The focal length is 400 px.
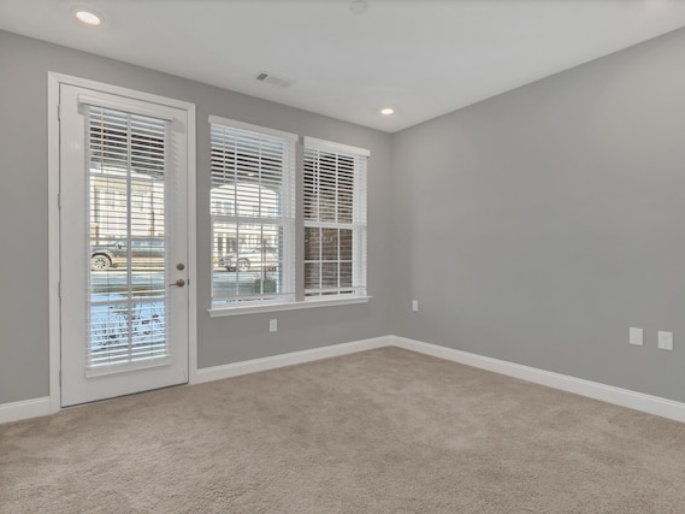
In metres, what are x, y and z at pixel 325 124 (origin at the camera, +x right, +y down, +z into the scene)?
(-0.19, -1.44, 4.34)

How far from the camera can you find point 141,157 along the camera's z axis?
317cm

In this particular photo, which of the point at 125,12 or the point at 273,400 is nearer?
the point at 125,12

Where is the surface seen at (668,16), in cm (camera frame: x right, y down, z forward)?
(208, -154, 257)

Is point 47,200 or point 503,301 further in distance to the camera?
point 503,301

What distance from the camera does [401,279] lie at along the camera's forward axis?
4.83 meters

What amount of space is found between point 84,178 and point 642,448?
4066 millimetres

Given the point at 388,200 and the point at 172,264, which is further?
the point at 388,200

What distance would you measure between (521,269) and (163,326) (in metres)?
3.16

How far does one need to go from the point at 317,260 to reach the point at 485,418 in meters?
2.29

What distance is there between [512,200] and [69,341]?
3.82 metres

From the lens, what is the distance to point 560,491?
1.91 meters

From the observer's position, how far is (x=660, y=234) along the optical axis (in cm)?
281

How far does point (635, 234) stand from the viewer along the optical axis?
115 inches

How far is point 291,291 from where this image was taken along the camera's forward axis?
13.4 ft

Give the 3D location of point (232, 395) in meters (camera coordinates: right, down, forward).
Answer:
(-0.87, 1.10, 3.17)

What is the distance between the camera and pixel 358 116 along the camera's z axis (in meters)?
4.35

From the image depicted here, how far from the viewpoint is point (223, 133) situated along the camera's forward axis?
142 inches

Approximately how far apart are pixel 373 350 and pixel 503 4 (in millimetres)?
3469

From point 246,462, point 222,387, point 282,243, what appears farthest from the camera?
point 282,243

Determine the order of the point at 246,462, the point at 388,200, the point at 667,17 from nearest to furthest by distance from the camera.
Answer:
the point at 246,462
the point at 667,17
the point at 388,200

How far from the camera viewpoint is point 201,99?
3.48 meters

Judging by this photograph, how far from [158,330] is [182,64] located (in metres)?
2.15
